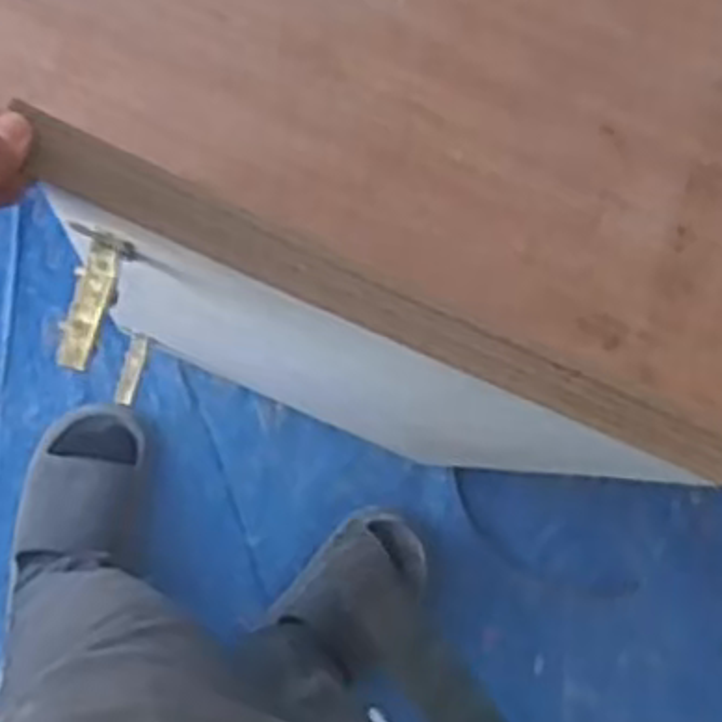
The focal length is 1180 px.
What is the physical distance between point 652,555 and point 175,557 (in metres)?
0.519

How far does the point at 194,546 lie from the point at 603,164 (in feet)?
2.371

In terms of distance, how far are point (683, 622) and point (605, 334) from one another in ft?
2.463

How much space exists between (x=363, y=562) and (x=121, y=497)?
0.257 meters

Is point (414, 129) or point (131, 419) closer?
point (414, 129)

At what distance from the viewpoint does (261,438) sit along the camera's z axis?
124.5 cm

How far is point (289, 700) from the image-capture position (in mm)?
1059

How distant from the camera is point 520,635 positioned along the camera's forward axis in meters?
1.288

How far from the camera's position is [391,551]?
48.67 inches

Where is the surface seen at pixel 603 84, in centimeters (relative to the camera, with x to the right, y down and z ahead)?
(13.8, -15.7, 66.2)

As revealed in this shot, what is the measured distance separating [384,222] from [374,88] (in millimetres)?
75

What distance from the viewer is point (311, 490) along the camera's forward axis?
1255mm

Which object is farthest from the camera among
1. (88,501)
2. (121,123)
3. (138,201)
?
(88,501)

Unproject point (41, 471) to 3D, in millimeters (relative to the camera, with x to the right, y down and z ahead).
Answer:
(-316, 109, 1174)

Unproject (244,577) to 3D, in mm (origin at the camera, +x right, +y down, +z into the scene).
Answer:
(-122, 228, 1247)

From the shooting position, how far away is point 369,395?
1.253m

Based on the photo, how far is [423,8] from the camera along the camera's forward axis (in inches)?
25.44

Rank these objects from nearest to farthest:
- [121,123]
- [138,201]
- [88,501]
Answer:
[138,201]
[121,123]
[88,501]

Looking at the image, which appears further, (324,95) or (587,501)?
(587,501)

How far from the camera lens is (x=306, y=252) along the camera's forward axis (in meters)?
0.524

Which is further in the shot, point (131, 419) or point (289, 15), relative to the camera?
point (131, 419)

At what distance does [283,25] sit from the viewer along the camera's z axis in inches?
25.32

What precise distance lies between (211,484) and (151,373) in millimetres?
134
